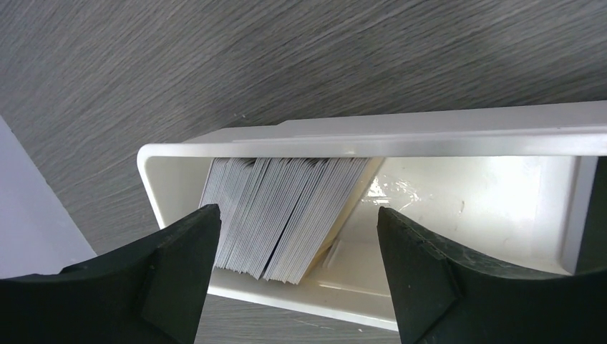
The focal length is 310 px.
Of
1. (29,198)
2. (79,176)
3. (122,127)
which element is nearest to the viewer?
(122,127)

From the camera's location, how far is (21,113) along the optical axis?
304 mm

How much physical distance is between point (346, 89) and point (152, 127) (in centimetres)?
15.9

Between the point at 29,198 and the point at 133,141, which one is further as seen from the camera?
the point at 29,198

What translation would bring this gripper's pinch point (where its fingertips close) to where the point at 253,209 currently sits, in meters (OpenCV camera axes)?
(-0.022, 0.000, 0.004)

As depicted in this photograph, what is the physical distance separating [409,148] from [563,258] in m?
0.126

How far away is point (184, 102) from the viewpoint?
0.220 metres

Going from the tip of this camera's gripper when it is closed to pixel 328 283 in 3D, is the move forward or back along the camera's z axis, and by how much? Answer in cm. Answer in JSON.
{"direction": "forward", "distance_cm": 2.0}

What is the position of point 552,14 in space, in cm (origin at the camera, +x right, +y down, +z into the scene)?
(10.3, -6.5, 12.6)

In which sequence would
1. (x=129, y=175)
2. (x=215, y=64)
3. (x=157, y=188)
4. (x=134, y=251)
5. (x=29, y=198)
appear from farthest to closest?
(x=29, y=198)
(x=129, y=175)
(x=215, y=64)
(x=157, y=188)
(x=134, y=251)

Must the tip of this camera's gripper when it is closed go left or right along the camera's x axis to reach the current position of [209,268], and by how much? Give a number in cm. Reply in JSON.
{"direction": "left", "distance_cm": 3.6}

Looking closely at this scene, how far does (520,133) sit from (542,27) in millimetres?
67

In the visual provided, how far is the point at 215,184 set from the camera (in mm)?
158

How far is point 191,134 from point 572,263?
247 mm

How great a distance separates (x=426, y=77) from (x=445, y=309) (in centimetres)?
11.4

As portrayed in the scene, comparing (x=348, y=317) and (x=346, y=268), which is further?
(x=346, y=268)

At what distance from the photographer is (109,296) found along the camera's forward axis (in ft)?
0.210

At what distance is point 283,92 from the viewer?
7.38 inches

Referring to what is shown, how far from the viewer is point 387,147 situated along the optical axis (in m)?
0.113

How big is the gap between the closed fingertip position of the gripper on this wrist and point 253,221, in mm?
24

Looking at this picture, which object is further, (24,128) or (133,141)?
(24,128)

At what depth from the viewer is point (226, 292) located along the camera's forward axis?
0.183 m

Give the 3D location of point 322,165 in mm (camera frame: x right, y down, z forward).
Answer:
(8, -3, 133)

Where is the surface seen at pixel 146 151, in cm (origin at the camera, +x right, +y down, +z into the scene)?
(-8.3, -1.1, 16.3)

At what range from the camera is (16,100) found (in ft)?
0.979

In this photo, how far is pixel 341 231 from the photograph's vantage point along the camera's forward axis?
20.8cm

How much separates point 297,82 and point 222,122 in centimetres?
6.4
